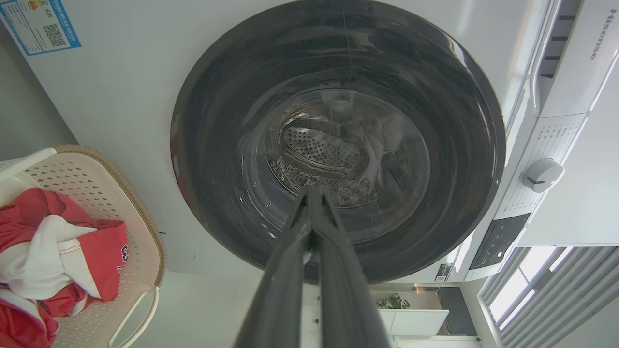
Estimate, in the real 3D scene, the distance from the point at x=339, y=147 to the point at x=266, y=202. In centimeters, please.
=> 16.9 cm
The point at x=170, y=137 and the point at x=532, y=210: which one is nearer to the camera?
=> The point at x=170, y=137
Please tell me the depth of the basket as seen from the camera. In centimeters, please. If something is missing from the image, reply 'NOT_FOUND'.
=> 40.3 cm
